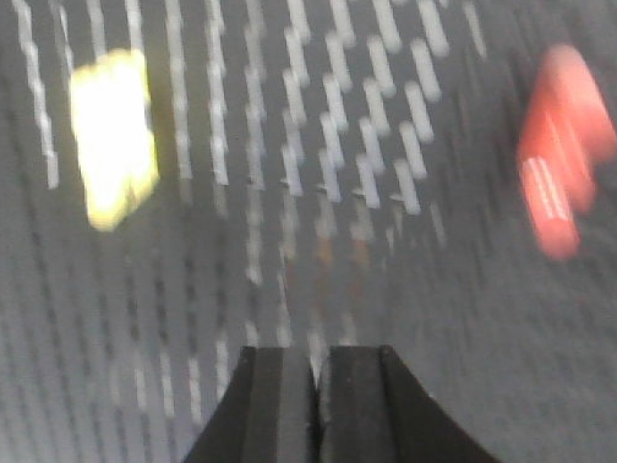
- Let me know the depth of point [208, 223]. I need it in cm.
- Close to 28.7 centimetres.
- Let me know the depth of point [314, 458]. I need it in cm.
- Close to 8.5 centimetres.
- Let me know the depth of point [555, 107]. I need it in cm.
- Close to 22.6 centimetres.
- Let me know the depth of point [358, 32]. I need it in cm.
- Close to 23.0 centimetres.
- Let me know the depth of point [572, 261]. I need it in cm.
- Close to 25.1 centimetres.
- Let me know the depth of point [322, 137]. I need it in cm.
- Close to 25.3 centimetres.
